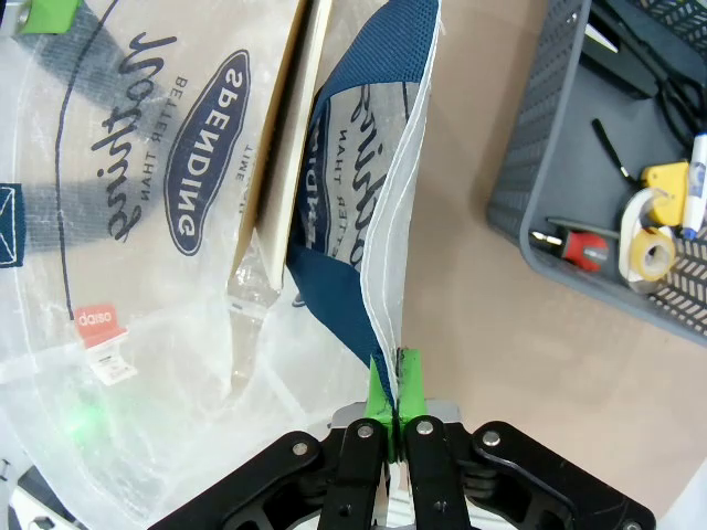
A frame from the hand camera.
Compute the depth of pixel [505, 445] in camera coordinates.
3.5 in
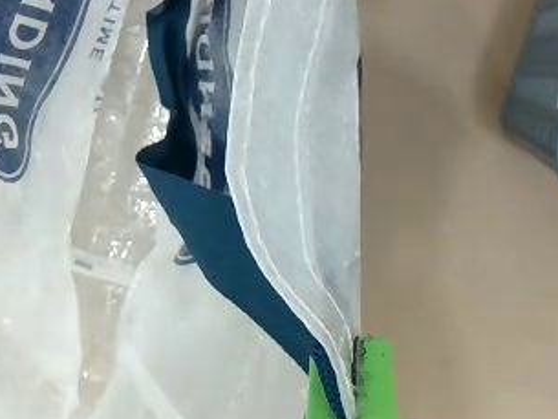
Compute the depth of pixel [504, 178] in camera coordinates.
14.3 in
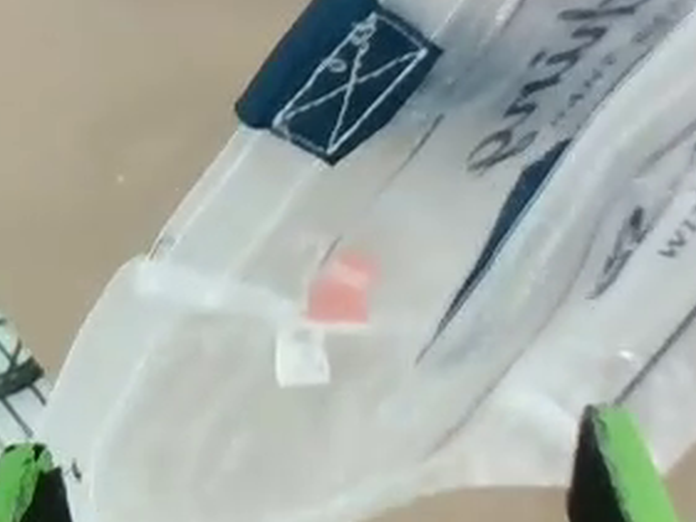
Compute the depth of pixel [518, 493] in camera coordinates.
16.5 in
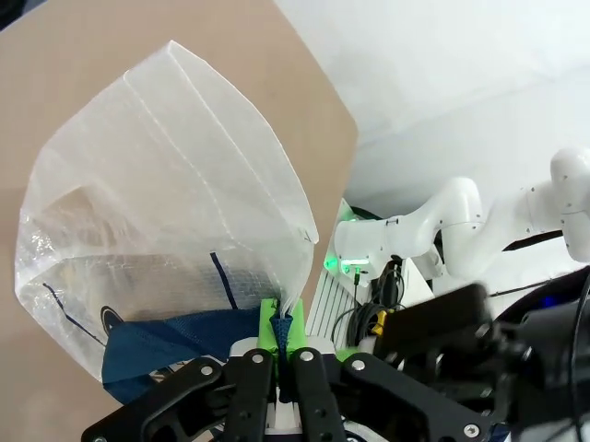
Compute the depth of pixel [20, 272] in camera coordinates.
8.9 in
